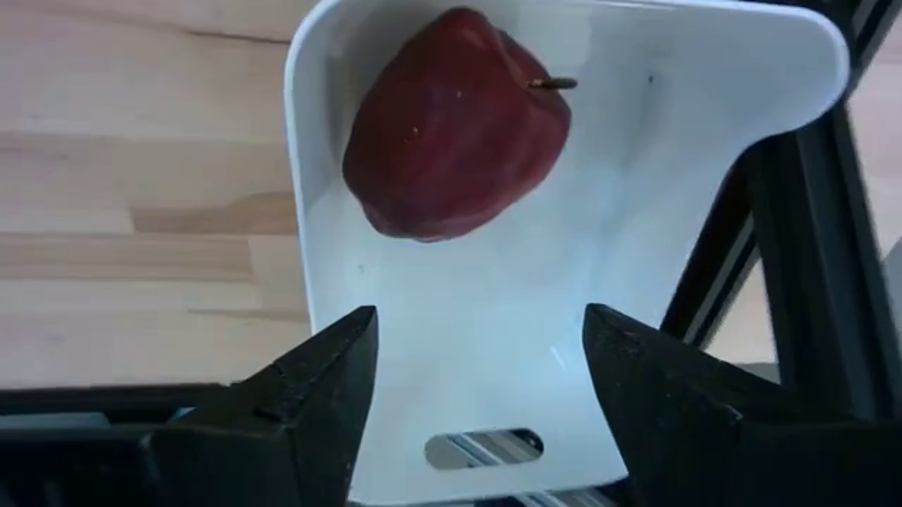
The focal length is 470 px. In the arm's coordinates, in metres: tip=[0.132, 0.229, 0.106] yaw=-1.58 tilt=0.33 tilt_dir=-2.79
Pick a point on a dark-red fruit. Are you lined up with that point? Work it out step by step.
Dark-red fruit: at (454, 126)
Spot straight below the gripper: (444, 137)
Offset right in the image ≈ -0.003 m
Offset up in the image ≈ 0.028 m
Image right, in the arm's axes = (cos(yaw), sin(yaw)) = (cos(-1.58), sin(-1.58)) = (-0.009, -1.000)
Image up, in the arm's axes = (-sin(yaw), cos(yaw)) = (1.000, -0.009)
Move = offset right * image right + offset up * image up = -0.003 * (-0.009, -1.000) + 0.028 * (1.000, -0.009) = (0.028, 0.003) m
Target = tip + move = (0.132, 0.229) + (0.028, 0.003) = (0.160, 0.232) m
Distance to move = sqrt(0.028^2 + 0.003^2) = 0.028 m
Lined up (within 0.02 m)? 0.028 >= 0.02, so no
